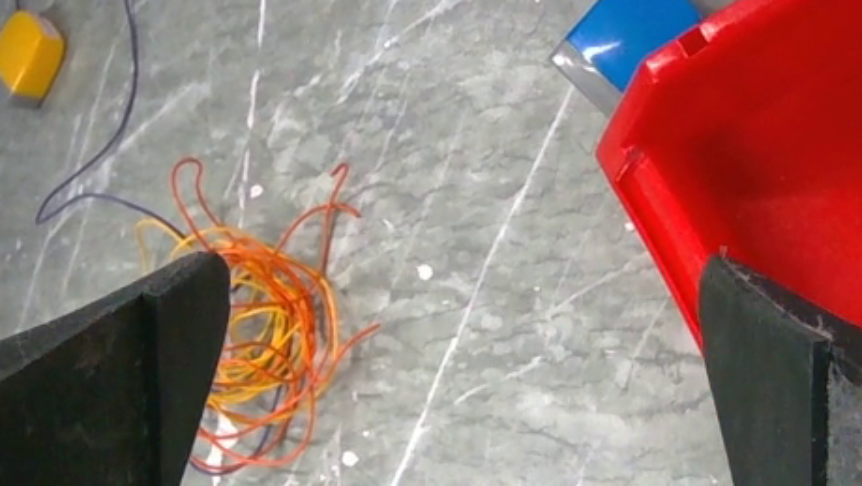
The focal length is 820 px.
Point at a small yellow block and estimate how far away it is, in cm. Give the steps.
Pixel: (29, 47)
Edges: (10, 88), (44, 19)
Apparent size = √((44 − 10)² + (88 − 19)²) = 77 px
Real size ≈ 4.7 cm
Depth = focal length × real size ÷ apparent size = 820 × 4.7 ÷ 77 = 50.1 cm
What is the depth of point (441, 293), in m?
0.360
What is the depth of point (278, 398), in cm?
39.7
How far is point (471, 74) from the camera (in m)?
0.365
